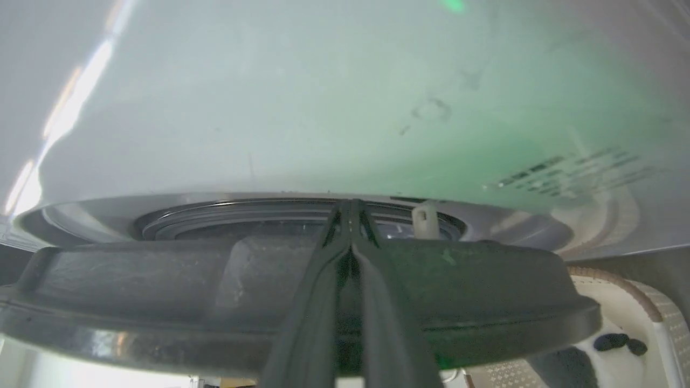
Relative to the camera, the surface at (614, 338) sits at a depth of 314 millimeters.
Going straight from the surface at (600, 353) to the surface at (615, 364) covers 21 millimeters.
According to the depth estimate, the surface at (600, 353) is 308 millimeters from the camera.
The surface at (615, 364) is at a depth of 301 millimeters.
